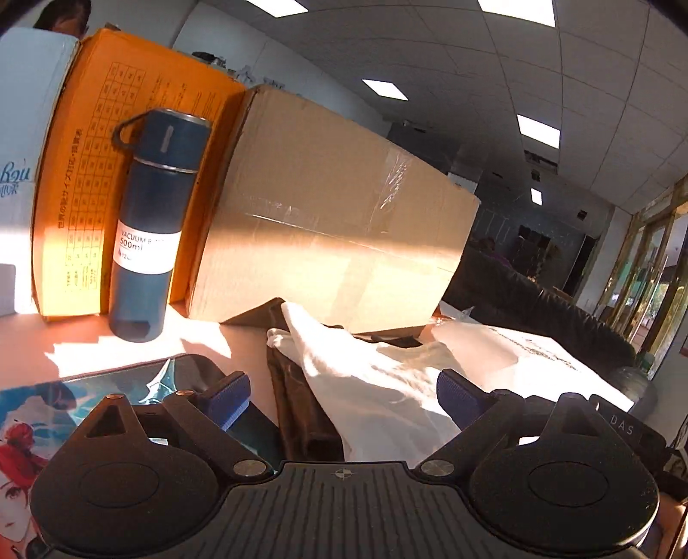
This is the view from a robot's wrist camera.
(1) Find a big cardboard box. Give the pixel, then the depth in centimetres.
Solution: x=336, y=232, 38.3 cm
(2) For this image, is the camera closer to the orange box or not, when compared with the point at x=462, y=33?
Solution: yes
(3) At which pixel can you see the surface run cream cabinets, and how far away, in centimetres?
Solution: I can't see the surface run cream cabinets here.
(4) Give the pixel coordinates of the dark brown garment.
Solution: x=297, y=413
